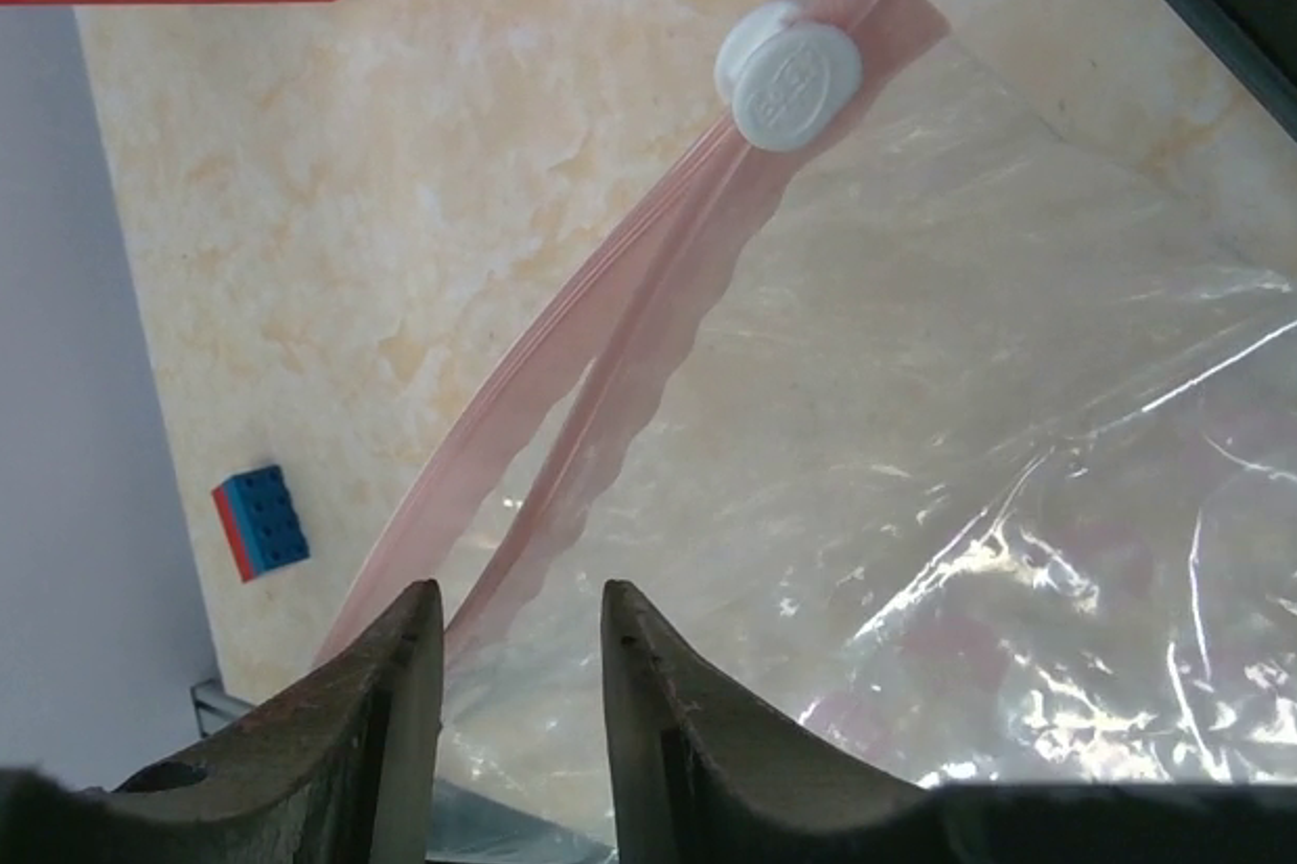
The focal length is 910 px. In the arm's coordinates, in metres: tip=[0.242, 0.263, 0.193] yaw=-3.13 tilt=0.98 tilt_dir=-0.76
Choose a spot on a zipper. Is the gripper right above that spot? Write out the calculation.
Zipper: pixel (626, 316)
Going straight down, the gripper lands at: (967, 439)
Gap right in the picture: about -0.127 m
Gap up in the picture: about 0.027 m
Picture right, in the arm's axes = (cos(yaw), sin(yaw)) = (cos(-3.13), sin(-3.13)) = (-1.000, -0.012)
Picture up, in the arm's axes = (-sin(yaw), cos(yaw)) = (0.012, -1.000)
Move = gap right * picture right + gap up * picture up = -0.127 * (-1.000, -0.012) + 0.027 * (0.012, -1.000) = (0.127, -0.025) m
Goal = tip + move = (0.242, 0.263) + (0.127, -0.025) = (0.369, 0.238) m
Distance to move = sqrt(0.127^2 + (-0.025)^2) = 0.129 m
Lined up (within 0.02 m)? 0.129 >= 0.02, so no
